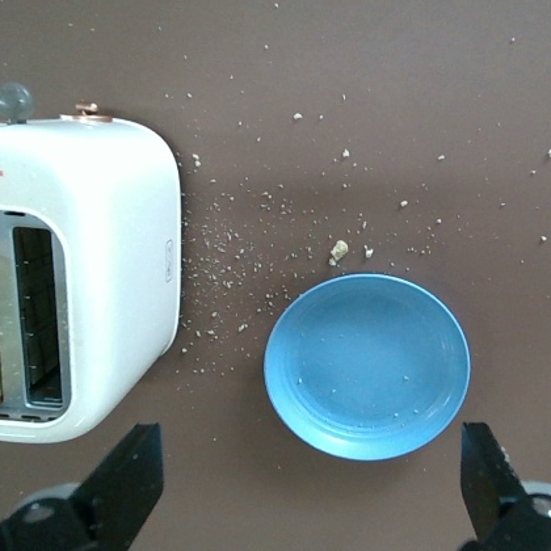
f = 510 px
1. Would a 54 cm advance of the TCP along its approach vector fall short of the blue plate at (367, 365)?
no
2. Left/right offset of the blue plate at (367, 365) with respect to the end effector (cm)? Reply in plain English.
With respect to the gripper tips, the lateral displacement of the blue plate at (367, 365) is 3.2 cm right.
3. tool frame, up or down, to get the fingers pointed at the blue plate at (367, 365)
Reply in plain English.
In the gripper frame, pointing straight at the blue plate at (367, 365) requires the gripper to move down.
